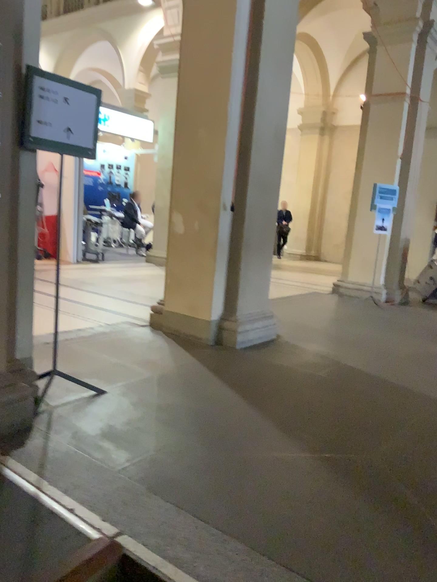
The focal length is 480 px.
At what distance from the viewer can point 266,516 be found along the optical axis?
1899 millimetres

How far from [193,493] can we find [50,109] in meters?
2.05

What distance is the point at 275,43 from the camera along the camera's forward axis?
4.08m

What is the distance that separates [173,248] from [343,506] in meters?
2.94

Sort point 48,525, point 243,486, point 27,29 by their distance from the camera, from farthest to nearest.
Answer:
point 27,29 → point 243,486 → point 48,525

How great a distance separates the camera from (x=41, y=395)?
2820 millimetres

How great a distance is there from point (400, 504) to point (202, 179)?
9.97 feet

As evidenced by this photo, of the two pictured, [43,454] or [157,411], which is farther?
[157,411]

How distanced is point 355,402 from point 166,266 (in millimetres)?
2226

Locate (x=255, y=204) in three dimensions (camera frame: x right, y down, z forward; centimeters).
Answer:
(32, -76, 434)

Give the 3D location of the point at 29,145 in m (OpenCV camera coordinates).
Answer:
(-0.98, -0.74, 2.50)

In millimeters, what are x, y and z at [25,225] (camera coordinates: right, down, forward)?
(-1047, -346, 2604)

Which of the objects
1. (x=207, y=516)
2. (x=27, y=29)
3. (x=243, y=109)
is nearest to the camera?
(x=207, y=516)

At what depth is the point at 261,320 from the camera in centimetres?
466

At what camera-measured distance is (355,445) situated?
257 centimetres

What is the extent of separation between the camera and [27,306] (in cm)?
273

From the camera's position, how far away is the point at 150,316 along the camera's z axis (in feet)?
15.7

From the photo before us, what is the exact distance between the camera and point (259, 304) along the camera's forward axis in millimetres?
4656

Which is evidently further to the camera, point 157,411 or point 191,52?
point 191,52

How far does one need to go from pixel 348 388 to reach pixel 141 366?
1.52 m

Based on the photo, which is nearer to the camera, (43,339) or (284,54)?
(43,339)

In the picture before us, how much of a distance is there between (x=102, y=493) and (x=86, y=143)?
1.89 metres

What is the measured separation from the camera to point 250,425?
2729mm
